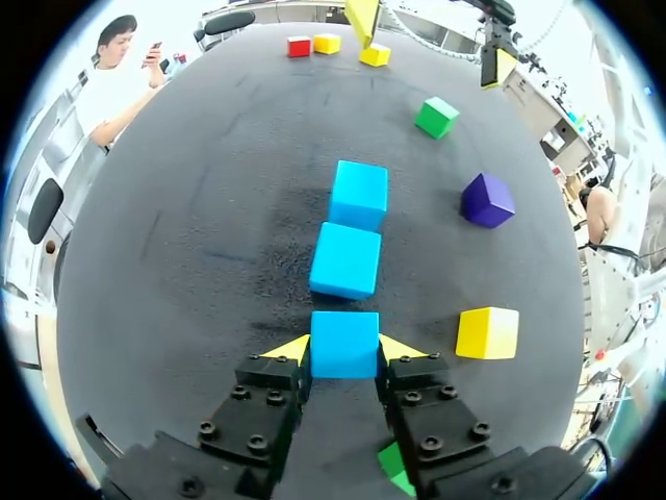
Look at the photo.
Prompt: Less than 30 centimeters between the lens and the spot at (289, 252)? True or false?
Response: True.

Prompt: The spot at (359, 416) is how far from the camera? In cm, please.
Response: Its depth is about 10.5 centimeters.

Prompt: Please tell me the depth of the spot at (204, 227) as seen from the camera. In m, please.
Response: Estimated at 0.128 meters.

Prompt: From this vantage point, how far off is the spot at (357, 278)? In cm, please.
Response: The depth is 10.1 centimeters.

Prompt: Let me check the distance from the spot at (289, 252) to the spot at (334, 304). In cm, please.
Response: Straight line: 4.1 centimeters.

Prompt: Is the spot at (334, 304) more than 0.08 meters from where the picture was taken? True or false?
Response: True.

